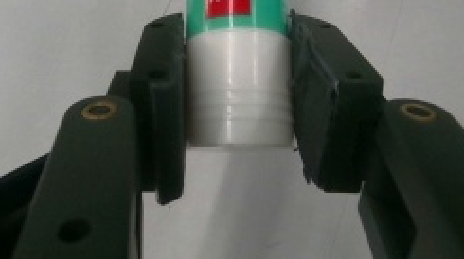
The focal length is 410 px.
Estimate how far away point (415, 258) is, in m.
0.060
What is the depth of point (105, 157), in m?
0.063
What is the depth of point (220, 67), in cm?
8.1
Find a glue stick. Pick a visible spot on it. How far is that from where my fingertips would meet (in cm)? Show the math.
Where the fingertips would meet: pixel (226, 71), depth ≈ 10.8 cm
Glue stick: pixel (237, 42), depth ≈ 8.2 cm
Forward = object depth − fingertip depth = 8.2 − 10.8 = -2.6 cm
Right of the fingertips ≈ 0.1 cm
Down from the fingertips ≈ -0.5 cm
Distance = √(forward² + right² + down²) = √((-2.6)² + 0.1² + (-0.5)²) = 2.6 cm
